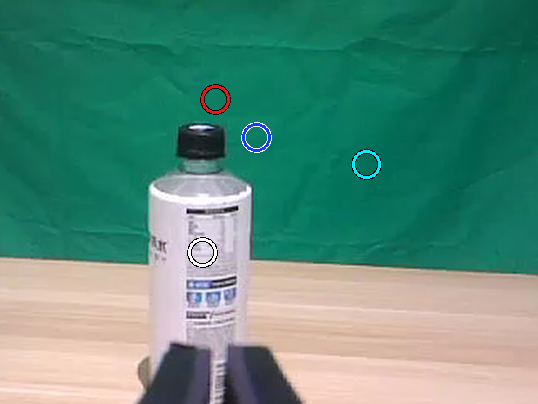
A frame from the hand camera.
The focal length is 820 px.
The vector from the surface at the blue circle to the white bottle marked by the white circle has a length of 562 millimeters.
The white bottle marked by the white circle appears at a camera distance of 501 millimeters.
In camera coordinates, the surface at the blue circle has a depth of 1051 millimeters.
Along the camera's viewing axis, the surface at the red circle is 1040 millimeters out.
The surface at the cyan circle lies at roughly 1055 millimeters from the camera.
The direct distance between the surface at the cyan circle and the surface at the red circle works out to 208 millimeters.
